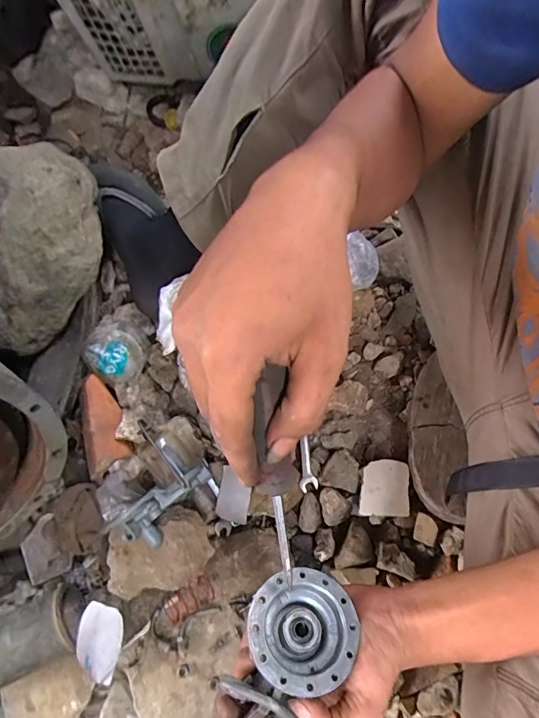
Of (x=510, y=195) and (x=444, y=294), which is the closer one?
(x=510, y=195)

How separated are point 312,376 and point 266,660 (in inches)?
7.32

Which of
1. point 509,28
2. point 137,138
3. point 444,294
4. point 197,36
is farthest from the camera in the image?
point 137,138

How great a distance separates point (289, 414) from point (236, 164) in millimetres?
356

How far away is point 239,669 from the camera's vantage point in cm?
26.6

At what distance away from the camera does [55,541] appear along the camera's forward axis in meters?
0.533

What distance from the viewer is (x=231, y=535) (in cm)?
54.3

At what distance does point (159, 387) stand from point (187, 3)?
0.441 metres

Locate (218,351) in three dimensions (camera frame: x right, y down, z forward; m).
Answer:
(-0.020, -0.001, 0.191)

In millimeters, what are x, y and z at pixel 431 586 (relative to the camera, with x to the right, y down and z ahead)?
(121, 171, 296)

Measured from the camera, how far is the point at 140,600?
508mm

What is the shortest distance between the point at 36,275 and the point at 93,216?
0.090m

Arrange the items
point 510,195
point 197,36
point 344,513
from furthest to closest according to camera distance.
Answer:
point 197,36 → point 344,513 → point 510,195

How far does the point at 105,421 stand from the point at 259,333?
0.446m

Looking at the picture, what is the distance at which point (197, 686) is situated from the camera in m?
0.457

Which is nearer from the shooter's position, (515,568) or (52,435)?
(515,568)

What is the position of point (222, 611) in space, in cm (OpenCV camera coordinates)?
(-5.5, 30.3, 49.1)

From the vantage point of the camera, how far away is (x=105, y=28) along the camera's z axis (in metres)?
0.629

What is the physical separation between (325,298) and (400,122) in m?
0.186

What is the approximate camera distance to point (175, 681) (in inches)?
18.20

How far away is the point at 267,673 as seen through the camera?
24.8cm

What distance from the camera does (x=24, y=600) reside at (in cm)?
53.6

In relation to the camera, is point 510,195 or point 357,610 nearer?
point 357,610
